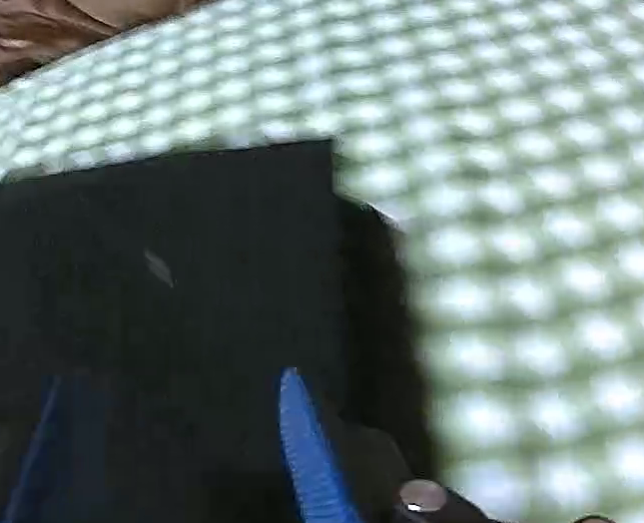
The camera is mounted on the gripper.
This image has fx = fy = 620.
farther object (the surface at (1, 466) | the surface at (588, 209)) - The surface at (588, 209)
the surface at (375, 39) z distance from camera - 0.399 m
camera range to the surface at (541, 301) - 0.255 m
est. distance the surface at (541, 301) to the surface at (400, 371) - 0.069 m
true distance the surface at (1, 466) to the surface at (588, 209) - 0.271 m
the surface at (502, 445) range from camera - 0.218 m
